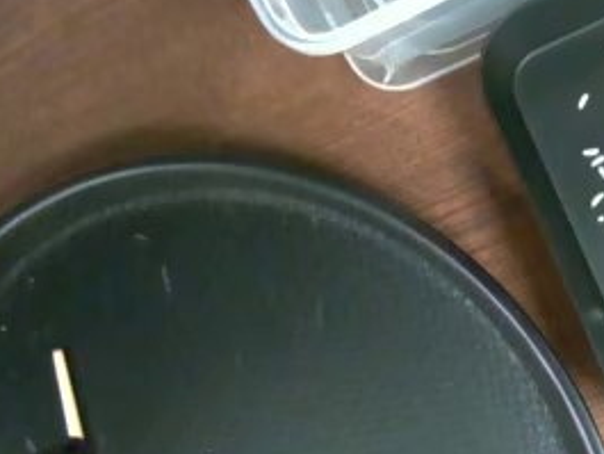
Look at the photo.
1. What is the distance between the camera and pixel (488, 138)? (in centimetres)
Approximately 29.8 centimetres.
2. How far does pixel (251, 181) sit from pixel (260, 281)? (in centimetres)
Approximately 4.4 centimetres.
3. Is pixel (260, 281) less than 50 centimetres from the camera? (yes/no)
Yes.
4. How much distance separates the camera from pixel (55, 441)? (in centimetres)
Approximately 37.4 centimetres.
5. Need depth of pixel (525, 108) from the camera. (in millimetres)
Approximately 291 millimetres.
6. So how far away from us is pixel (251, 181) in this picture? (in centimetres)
Approximately 32.9 centimetres.
